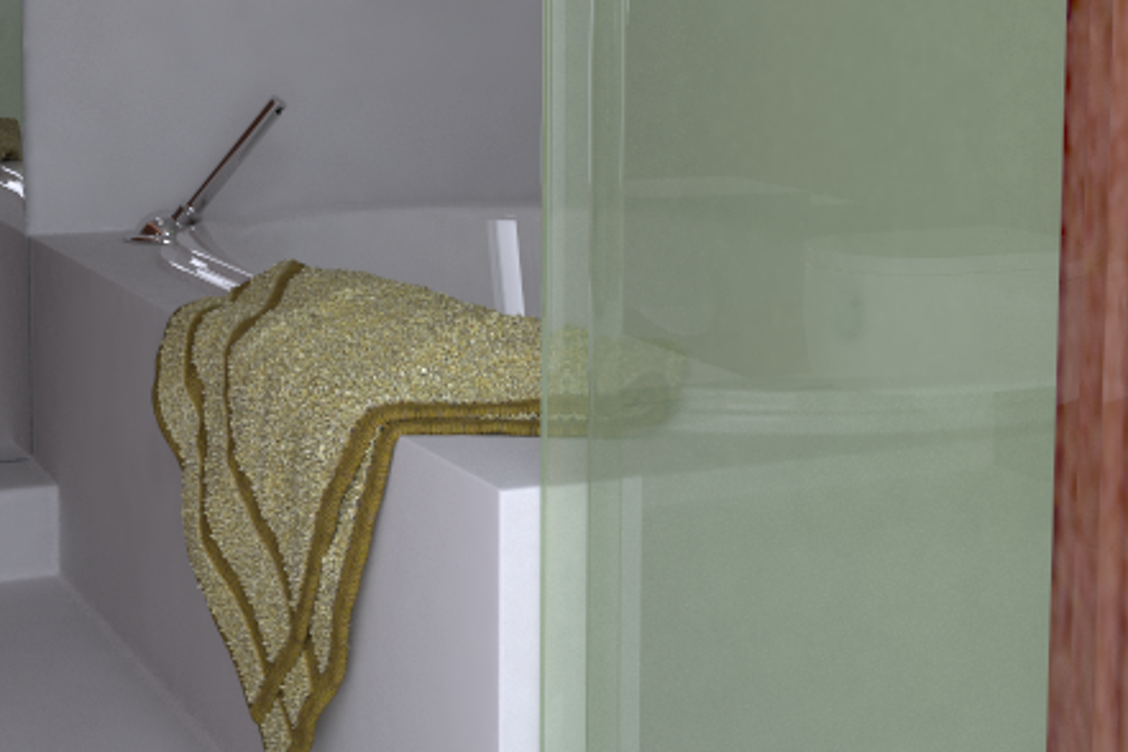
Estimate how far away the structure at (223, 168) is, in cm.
320.4
